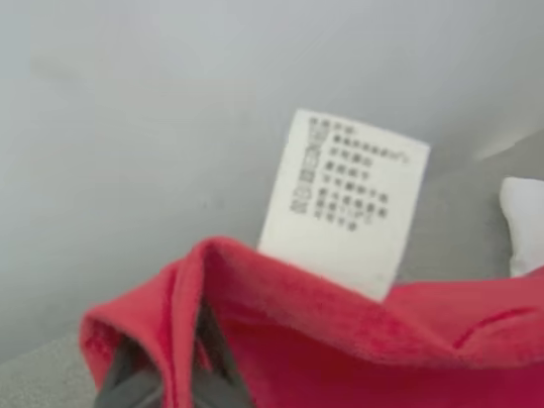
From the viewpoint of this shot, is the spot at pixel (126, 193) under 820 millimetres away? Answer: yes
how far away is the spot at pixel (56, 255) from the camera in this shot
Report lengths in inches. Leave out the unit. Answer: 15.9
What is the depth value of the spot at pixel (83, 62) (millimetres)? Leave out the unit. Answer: 340
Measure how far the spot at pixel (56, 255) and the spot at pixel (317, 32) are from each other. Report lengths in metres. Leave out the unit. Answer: 0.291
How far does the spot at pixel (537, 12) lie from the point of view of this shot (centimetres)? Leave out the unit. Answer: 60.4
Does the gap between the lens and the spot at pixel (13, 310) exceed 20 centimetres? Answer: yes
